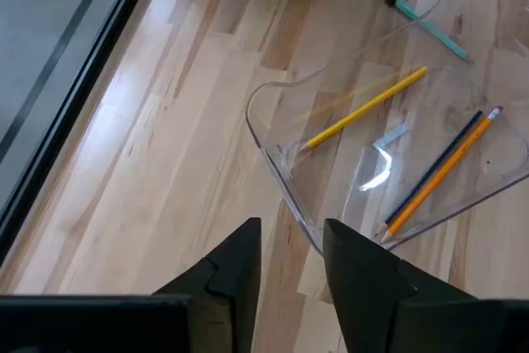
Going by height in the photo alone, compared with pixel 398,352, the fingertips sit higher.
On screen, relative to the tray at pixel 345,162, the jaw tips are lower.
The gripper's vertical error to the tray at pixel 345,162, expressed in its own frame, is 47 mm down.
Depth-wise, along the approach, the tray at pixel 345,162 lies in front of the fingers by 242 mm.
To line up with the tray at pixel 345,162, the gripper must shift right.
